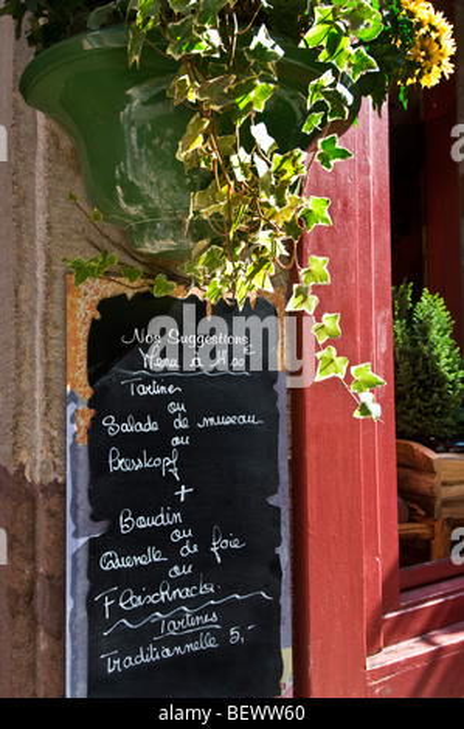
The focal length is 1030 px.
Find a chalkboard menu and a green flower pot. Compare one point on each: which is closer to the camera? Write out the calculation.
Chalkboard menu: at (177, 504), depth ~ 174.4 cm
Green flower pot: at (138, 132), depth ~ 145.3 cm
Depths: 145.3 < 174.4
Closer: green flower pot
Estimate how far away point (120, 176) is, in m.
1.49
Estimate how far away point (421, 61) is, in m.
1.66
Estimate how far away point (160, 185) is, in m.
1.48
